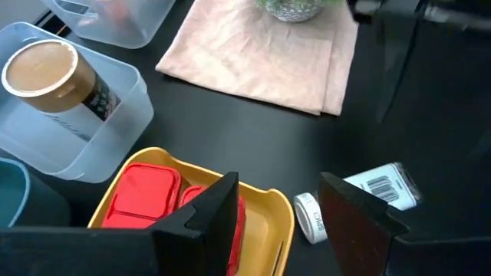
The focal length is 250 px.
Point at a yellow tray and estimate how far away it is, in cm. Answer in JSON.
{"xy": [268, 207], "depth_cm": 24.2}
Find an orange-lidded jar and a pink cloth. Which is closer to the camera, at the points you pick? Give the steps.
Orange-lidded jar: at (46, 69), depth ≈ 19.7 cm
Pink cloth: at (261, 62), depth ≈ 33.2 cm
Comparison: 19.7 < 33.2
Closer to the camera: orange-lidded jar
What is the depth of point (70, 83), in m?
0.195
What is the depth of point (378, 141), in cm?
28.7
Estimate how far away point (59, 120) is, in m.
0.221
